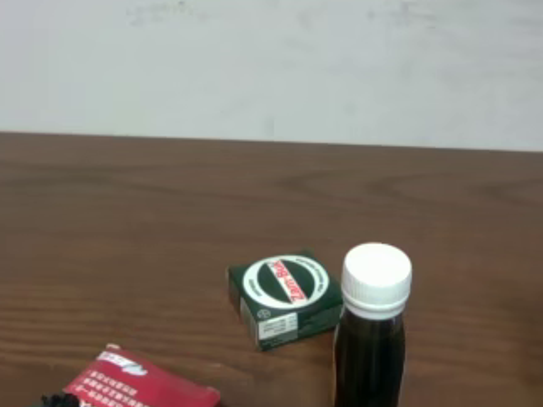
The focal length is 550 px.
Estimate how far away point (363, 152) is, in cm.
60.9
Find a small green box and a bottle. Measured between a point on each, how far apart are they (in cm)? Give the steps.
Small green box: at (284, 290), depth ~ 35.1 cm
Bottle: at (370, 338), depth ~ 23.5 cm
Gap across the image ~ 4.7 cm
Depth gap = 35.1 - 23.5 = 11.6 cm
Straight-line distance = sqrt(gap across the image**2 + depth gap**2) = sqrt(4.7**2 + 11.6**2) = 12.5 cm
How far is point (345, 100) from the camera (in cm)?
59.5
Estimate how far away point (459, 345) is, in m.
0.354
